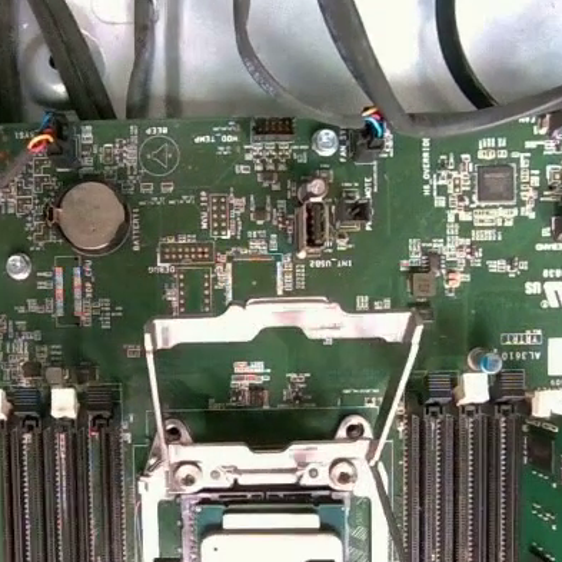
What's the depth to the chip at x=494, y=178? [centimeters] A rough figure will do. Somewhere near 17 cm.
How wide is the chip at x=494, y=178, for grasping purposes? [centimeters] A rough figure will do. The chip at x=494, y=178: about 1 cm.
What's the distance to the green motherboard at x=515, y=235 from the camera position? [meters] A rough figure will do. It's roughly 0.17 m from the lens.
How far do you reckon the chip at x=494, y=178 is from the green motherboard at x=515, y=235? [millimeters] About 19 mm apart.
